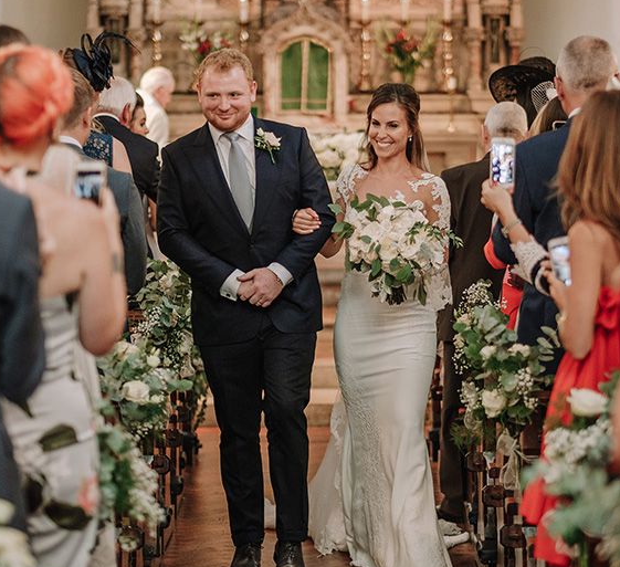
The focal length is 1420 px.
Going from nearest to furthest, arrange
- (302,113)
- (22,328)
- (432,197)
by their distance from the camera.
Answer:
(22,328) → (432,197) → (302,113)

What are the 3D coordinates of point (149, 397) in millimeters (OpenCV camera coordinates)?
(-492, 350, 4366)

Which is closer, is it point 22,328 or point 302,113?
point 22,328

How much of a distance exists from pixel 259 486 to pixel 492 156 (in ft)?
6.40

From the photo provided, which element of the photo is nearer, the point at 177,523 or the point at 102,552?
the point at 102,552

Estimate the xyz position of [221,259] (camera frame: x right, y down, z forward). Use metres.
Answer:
(-0.35, -0.10, 5.64)

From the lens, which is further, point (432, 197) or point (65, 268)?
point (432, 197)

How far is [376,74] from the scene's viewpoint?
47.8 ft

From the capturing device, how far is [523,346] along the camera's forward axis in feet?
15.1

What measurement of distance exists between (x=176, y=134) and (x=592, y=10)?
14.1ft

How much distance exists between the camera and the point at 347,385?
5.97m

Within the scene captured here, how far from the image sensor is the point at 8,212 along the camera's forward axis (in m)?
2.63

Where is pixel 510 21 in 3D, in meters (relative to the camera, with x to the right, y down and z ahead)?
(2.06, -2.69, 14.56)

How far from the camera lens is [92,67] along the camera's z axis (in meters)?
5.99

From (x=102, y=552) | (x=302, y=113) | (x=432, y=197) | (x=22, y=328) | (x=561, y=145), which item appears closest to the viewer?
(x=22, y=328)

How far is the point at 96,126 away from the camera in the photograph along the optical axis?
662 centimetres

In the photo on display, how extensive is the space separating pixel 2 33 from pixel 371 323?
2466 mm

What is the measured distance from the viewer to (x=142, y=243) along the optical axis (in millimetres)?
5067

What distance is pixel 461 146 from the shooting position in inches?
560

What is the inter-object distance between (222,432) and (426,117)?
8929mm

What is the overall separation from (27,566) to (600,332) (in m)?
1.90

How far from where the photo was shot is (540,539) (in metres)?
3.90

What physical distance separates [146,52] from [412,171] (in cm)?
912
